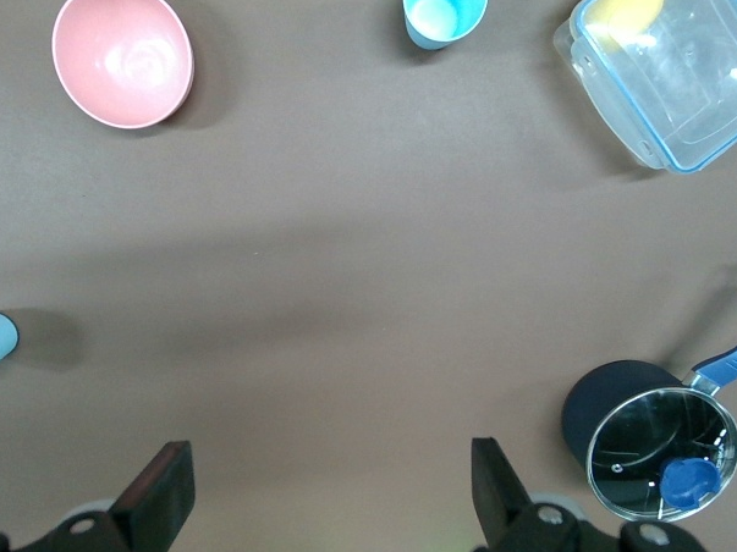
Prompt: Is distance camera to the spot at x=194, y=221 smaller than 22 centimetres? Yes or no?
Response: no

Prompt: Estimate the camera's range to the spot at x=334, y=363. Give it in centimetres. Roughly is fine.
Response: 59 centimetres

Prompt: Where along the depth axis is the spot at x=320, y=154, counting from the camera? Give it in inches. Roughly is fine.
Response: 21 inches

